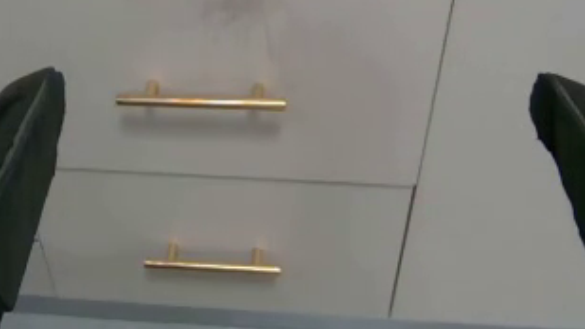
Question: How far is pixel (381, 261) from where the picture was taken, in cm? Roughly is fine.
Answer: 73 centimeters.

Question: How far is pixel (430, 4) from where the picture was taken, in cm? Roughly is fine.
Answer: 49 centimeters.

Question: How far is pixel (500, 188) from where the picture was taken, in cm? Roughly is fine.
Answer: 64 centimeters.

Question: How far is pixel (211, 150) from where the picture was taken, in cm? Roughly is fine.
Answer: 61 centimeters.

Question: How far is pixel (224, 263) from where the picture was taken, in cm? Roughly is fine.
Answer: 74 centimeters.

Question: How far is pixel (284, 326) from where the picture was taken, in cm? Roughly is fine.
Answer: 81 centimeters.

